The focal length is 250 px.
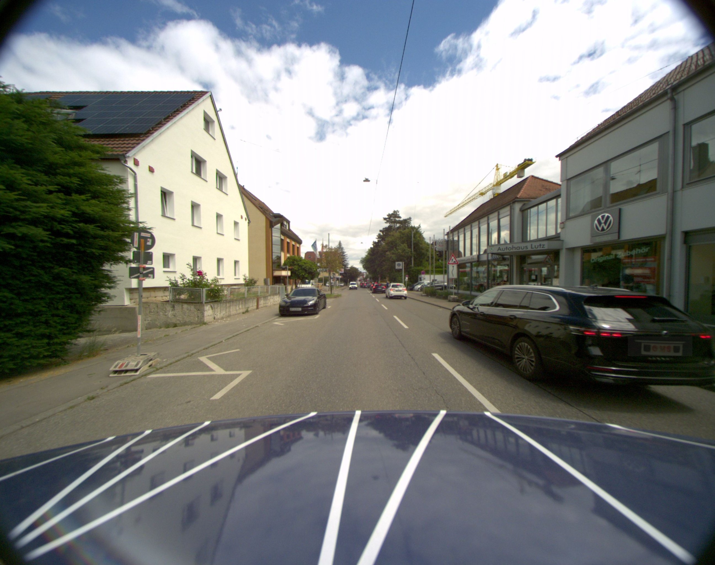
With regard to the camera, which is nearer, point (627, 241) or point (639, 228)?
point (639, 228)

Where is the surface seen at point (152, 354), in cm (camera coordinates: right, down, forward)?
(-515, 173, 625)

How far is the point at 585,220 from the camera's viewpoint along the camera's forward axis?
10970mm

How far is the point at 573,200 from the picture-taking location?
39.0ft

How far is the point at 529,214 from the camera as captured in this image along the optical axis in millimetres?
15670

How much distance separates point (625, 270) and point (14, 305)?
1692 cm

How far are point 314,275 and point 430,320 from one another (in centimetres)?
2055

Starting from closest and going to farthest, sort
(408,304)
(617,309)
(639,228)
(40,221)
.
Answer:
(617,309) < (40,221) < (639,228) < (408,304)

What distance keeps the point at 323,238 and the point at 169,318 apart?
40361mm

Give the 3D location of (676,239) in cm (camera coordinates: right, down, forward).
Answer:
(989, -143, 782)

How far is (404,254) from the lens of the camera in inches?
2004

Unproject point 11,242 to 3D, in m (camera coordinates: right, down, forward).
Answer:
(-4.76, -0.58, 3.44)

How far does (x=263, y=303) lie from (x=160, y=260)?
5725 mm

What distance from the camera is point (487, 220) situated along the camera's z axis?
755 inches

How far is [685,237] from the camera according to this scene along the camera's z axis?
7768mm

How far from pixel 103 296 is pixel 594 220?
16.4 metres

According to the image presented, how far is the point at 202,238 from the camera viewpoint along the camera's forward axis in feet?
45.1

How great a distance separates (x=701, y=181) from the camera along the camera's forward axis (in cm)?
724

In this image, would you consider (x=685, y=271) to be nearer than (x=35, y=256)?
No

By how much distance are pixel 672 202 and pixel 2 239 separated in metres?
15.5

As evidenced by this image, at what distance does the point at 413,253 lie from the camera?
175 ft

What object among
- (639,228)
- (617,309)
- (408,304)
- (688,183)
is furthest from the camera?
(408,304)

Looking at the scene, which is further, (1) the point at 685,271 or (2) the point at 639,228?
(2) the point at 639,228
